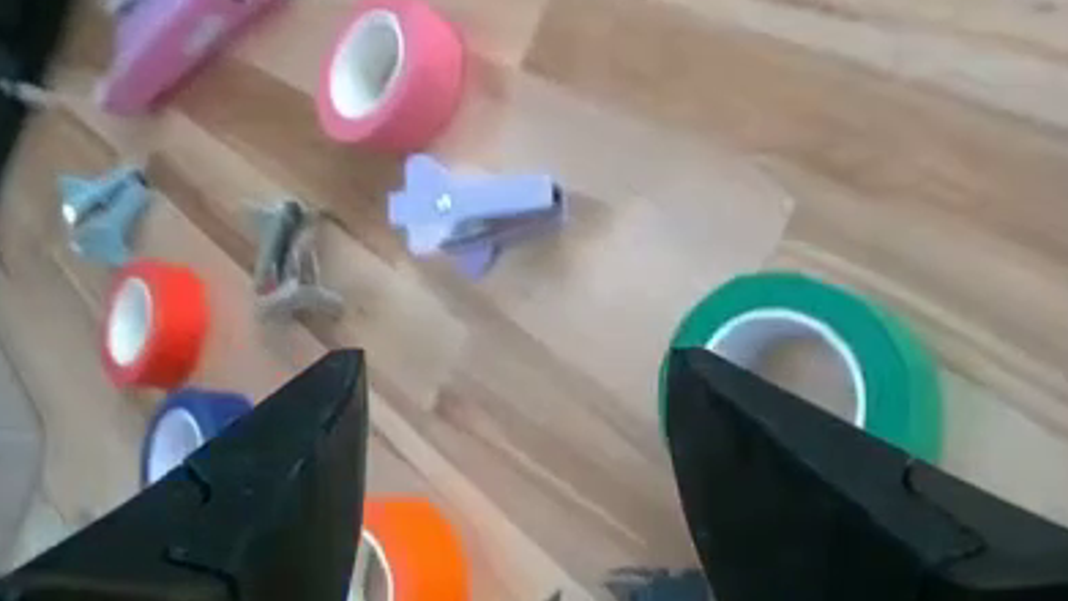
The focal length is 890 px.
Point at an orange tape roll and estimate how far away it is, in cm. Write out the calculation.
Pixel: (159, 310)
Edge pixels: (148, 384), (164, 262)
Size in pixels = √((164 − 148)² + (384 − 262)²) = 123 px
True size ≈ 6.0 cm
Distance = focal length × true size ÷ size in pixels = 890 × 6.0 ÷ 123 = 43.4 cm
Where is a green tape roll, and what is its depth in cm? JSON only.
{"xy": [766, 310], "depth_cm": 21.4}
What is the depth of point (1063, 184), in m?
0.20
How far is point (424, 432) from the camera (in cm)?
31.7
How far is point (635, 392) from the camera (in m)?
0.26
